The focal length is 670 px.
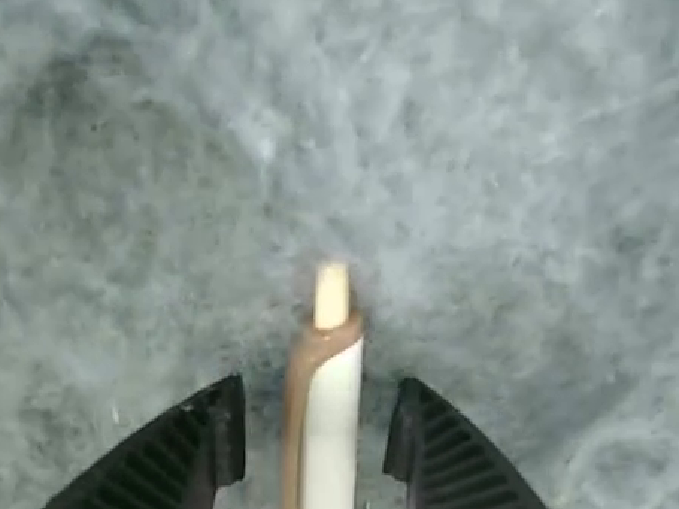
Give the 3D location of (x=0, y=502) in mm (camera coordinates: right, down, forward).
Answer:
(-64, 47, 122)

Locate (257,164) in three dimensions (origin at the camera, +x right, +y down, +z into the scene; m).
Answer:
(-0.014, -0.015, 0.111)

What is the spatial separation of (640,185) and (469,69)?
36 millimetres

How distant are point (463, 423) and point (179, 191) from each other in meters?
0.060

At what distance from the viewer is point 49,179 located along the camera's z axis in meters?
0.108

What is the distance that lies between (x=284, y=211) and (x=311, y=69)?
0.023m

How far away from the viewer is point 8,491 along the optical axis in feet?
0.399

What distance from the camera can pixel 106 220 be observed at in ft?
0.364

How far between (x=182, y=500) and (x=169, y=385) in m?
0.029

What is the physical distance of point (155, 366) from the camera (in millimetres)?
118

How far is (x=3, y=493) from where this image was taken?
122 millimetres

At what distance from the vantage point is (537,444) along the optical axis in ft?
0.425

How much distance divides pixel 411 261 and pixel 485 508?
4.3 cm

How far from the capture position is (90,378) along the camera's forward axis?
11.8cm

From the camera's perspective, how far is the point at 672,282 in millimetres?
124

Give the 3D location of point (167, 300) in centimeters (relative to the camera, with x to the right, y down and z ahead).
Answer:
(-3.0, 0.8, 11.5)

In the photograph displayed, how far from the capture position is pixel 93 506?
90mm

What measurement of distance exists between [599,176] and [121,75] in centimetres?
8.0
